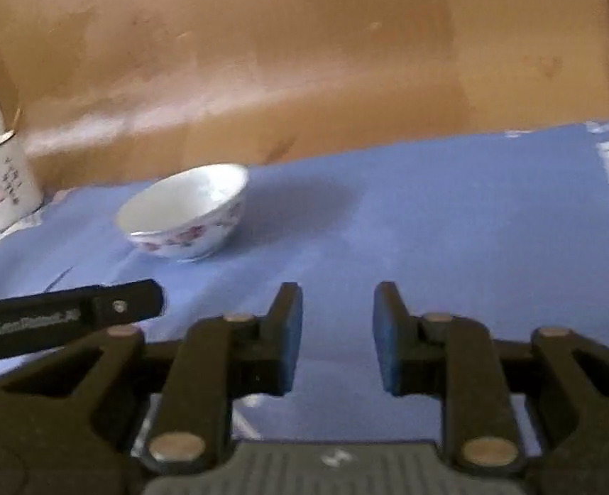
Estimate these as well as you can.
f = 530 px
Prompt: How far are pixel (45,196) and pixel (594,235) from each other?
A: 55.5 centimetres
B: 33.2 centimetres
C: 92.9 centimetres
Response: A

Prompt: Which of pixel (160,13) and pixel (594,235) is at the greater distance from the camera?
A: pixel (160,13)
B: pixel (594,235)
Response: A

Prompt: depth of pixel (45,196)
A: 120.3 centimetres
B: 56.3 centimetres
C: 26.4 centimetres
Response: B

